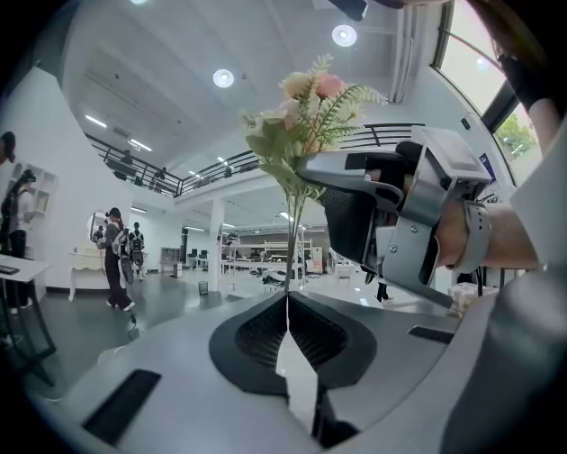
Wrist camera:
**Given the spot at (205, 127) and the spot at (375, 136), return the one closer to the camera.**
The spot at (375, 136).

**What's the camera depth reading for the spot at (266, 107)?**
351 cm.

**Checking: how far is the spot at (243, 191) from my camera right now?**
288 cm.

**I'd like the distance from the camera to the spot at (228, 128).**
415 cm.

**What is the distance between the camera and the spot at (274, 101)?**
333 cm.

